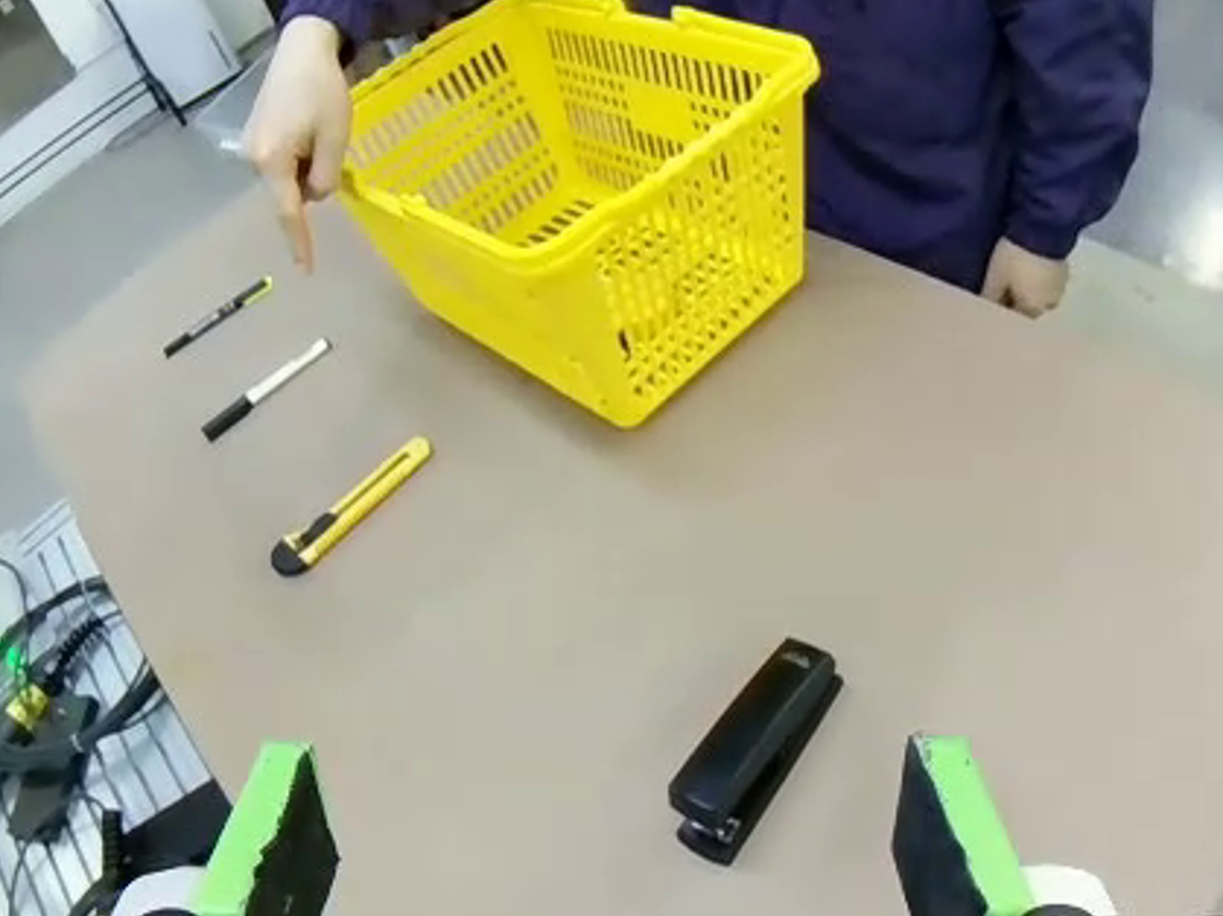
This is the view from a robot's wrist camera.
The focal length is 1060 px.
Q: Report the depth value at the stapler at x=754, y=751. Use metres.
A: 0.498
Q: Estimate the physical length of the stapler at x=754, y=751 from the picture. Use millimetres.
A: 119
